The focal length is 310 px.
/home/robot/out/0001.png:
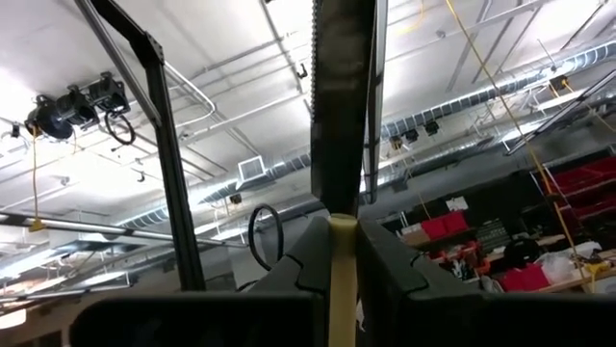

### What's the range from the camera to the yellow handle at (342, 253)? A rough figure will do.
9 centimeters

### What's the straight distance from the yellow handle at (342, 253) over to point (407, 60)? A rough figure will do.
341 centimeters

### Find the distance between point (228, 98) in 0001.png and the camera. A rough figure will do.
286 centimeters

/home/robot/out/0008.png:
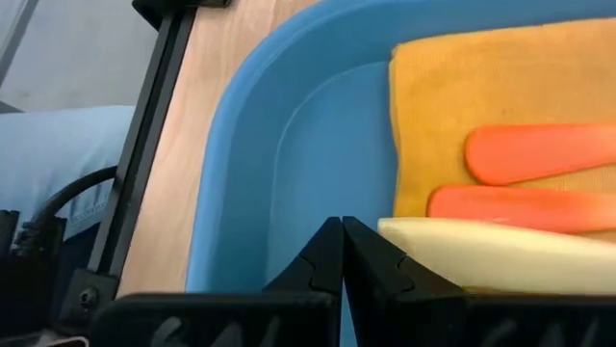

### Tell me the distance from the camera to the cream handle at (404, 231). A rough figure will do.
10 centimeters

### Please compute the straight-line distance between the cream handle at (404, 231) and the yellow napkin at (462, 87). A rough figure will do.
6 centimeters

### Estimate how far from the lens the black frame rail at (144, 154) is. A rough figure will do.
15 centimeters

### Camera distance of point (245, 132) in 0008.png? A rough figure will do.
12 centimeters

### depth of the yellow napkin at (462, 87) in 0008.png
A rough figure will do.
11 centimeters

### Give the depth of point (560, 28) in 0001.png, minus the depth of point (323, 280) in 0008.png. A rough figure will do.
344 centimeters

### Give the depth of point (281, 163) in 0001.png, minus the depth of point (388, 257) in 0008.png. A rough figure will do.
374 centimeters

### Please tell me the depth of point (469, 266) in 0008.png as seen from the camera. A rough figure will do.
9 centimeters

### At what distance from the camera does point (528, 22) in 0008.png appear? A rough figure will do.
12 centimeters

